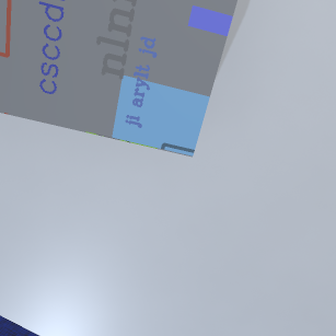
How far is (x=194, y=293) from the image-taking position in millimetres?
303

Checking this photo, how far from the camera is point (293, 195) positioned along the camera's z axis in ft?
0.867

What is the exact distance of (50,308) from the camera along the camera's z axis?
0.315m

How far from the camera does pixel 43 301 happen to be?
1.025ft

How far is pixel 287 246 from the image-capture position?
282mm

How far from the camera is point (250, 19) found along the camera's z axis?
0.221m

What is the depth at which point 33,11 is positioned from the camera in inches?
7.59

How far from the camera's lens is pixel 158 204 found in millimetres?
272

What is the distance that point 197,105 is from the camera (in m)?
0.207
